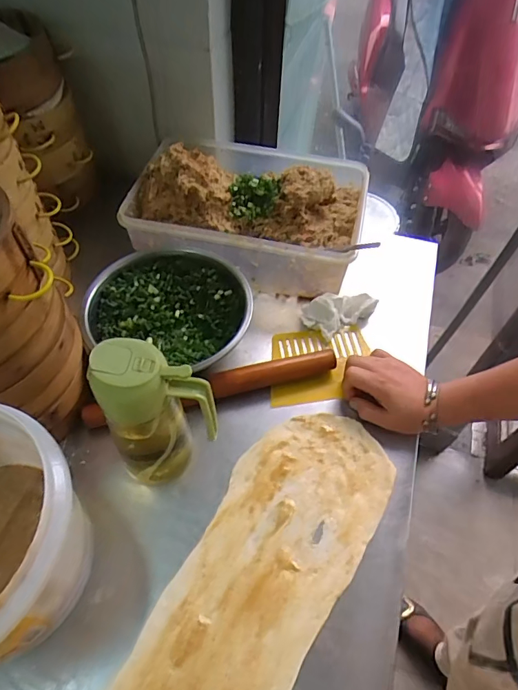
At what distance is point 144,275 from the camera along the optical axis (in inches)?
22.65

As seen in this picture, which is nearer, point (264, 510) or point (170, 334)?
point (264, 510)

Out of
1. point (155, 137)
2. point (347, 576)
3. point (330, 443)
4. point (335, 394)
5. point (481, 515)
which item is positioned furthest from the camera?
point (481, 515)

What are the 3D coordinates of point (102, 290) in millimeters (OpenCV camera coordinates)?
(-194, -68, 563)

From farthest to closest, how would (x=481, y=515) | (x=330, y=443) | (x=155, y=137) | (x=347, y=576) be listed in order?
(x=481, y=515) > (x=155, y=137) > (x=330, y=443) > (x=347, y=576)

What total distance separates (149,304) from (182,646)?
14.22 inches

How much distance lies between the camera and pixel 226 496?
18.62 inches

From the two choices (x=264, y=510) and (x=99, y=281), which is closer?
(x=264, y=510)

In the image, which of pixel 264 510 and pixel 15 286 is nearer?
pixel 15 286

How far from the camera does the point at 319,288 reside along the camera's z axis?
61.3 cm

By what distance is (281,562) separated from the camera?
1.427ft

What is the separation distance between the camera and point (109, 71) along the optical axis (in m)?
0.620

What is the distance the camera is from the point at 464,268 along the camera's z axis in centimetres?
192.9

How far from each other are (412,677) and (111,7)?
4.421 ft

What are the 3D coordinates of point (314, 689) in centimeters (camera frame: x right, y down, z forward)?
(4.7, 29.1, 38.1)

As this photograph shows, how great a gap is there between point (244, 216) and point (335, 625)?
19.67 inches

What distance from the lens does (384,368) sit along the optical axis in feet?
1.686

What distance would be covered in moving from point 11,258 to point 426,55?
5.017ft

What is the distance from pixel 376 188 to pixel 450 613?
1.391 metres

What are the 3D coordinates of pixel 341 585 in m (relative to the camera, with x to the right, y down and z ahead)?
(0.078, 0.227, 0.426)

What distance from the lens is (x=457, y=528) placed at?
118.8cm

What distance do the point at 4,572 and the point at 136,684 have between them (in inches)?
5.87

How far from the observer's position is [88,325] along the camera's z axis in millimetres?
532
